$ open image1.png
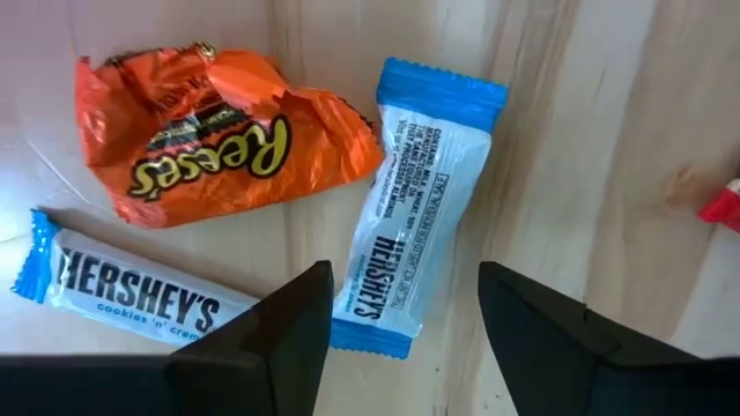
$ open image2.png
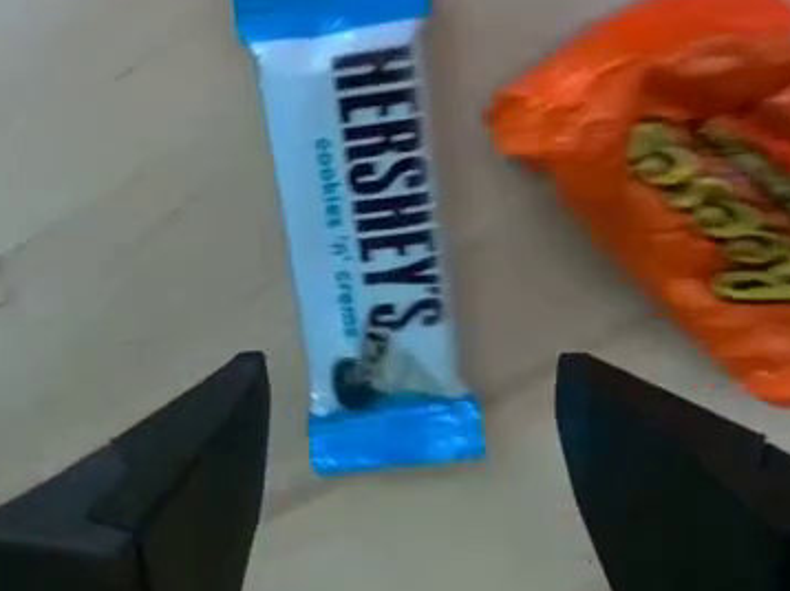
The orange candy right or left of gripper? Right
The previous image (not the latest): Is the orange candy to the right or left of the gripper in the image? Left
